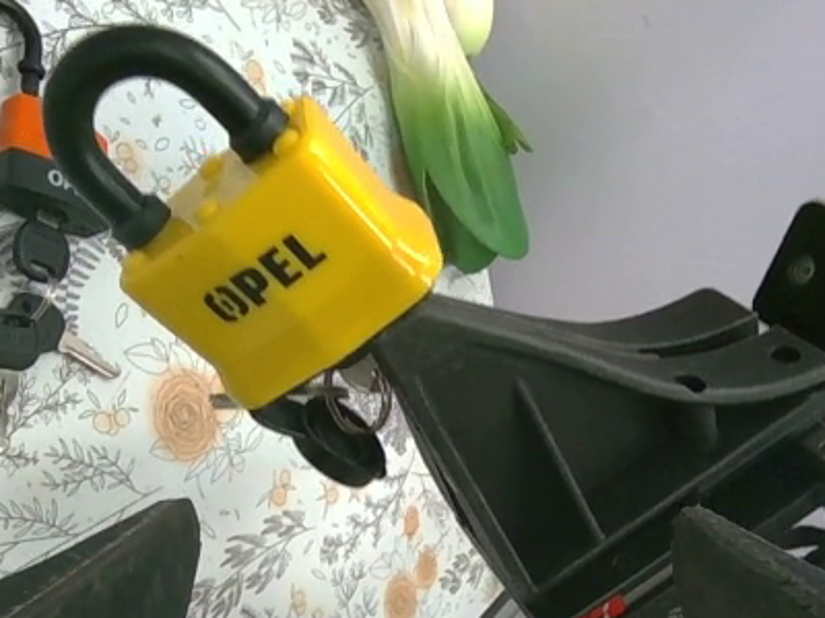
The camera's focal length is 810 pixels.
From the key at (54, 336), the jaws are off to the right as seen in the photo.
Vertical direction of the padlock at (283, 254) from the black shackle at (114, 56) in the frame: down
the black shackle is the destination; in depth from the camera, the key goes closer
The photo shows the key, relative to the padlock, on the left.
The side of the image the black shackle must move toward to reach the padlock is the right.
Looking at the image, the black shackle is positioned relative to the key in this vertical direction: up.
